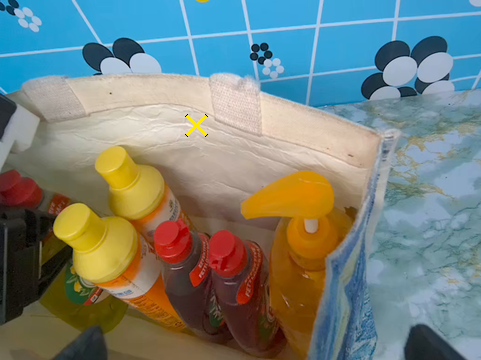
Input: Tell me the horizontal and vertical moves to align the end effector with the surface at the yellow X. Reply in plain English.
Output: It needs 4.5 centimeters left and 0.3 centimeters up.
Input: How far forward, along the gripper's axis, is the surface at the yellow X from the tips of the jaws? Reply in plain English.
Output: Approx. 17.9 centimeters.
